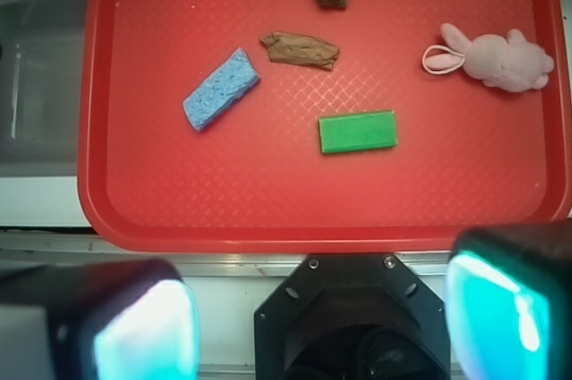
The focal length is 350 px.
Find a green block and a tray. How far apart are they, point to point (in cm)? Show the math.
Green block: at (357, 132), depth ≈ 28.6 cm
Tray: at (138, 195), depth ≈ 28.8 cm
Gap in the image plane ≈ 19.0 cm
Depth gap = 28.8 − 28.6 = 0.2 cm
Straight-line distance = √(gap in the image plane² + depth gap²) = √(19.0² + 0.2²) = 19.0 cm
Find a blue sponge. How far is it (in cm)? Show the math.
Location: (219, 90)
Edge pixels: (188, 120), (251, 62)
Size in pixels = √((251 − 188)² + (120 − 62)²) = 86 px
Actual size ≈ 6.9 cm
Distance from the camera = focal length × actual size / size in pixels = 350 × 6.9 / 86 = 28.1 cm
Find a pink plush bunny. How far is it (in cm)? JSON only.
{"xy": [500, 59], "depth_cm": 28.1}
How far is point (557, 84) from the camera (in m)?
0.288
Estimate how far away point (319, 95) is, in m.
0.297
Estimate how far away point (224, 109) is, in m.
0.294
